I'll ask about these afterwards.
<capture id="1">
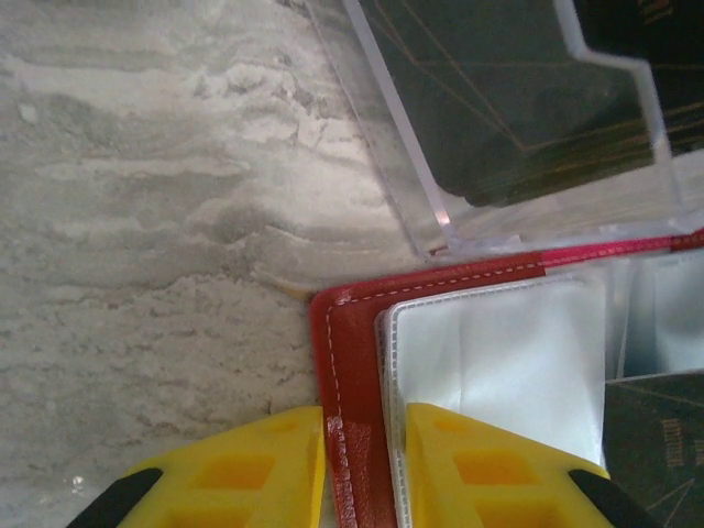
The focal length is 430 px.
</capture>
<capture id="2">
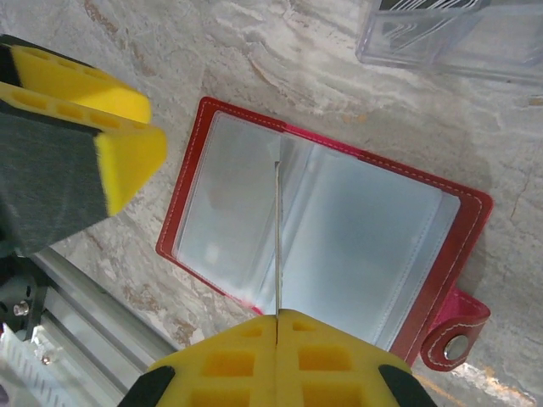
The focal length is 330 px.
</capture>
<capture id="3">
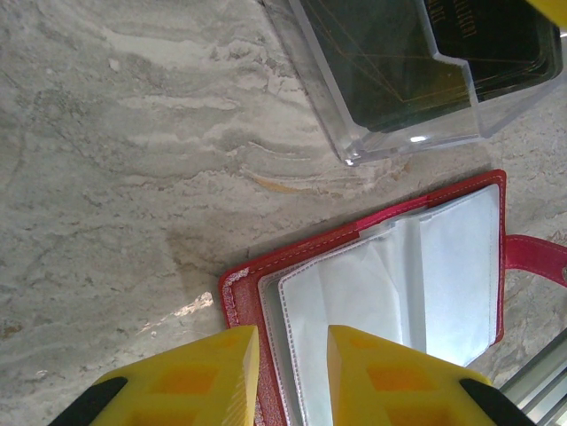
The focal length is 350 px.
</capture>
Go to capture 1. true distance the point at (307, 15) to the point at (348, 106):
18 millimetres
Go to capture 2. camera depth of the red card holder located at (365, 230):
154 millimetres
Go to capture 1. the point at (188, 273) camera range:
82 millimetres
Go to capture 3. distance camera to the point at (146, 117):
97 millimetres
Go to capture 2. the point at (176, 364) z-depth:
65 millimetres
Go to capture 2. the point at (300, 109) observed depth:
174 millimetres
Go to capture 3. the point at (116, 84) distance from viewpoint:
92 millimetres
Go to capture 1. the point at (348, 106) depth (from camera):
88 millimetres
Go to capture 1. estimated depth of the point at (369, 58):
88 millimetres
